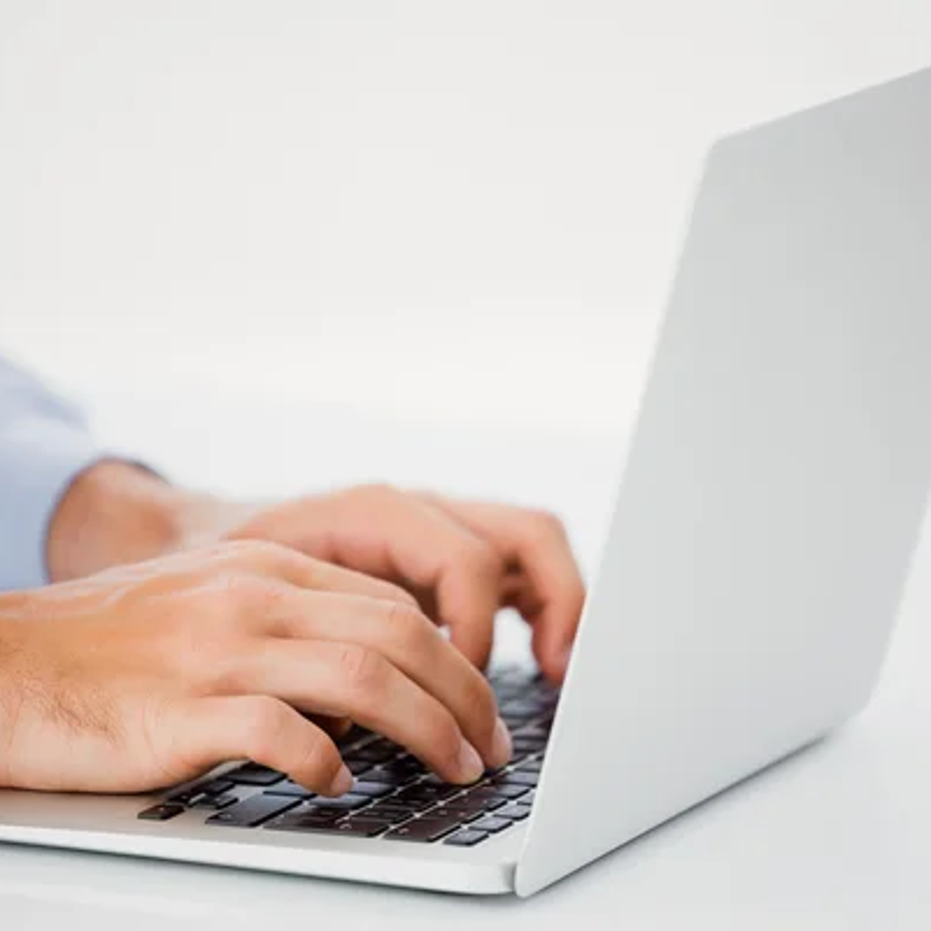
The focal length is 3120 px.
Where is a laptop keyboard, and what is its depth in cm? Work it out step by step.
Location: (389, 783)
Opposite edges: (138, 815), (543, 759)
Size in pixels = sqrt((543 - 138)**2 + (815 - 759)**2) = 409 px
Real size ~ 12.3 cm
Distance = focal length * real size / size in pixels = 3120 * 12.3 / 409 = 93.8 cm
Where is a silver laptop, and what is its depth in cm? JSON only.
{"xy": [687, 522], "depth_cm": 86.3}
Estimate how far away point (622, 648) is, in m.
0.85
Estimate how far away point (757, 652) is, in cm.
94.8
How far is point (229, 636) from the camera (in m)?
0.95
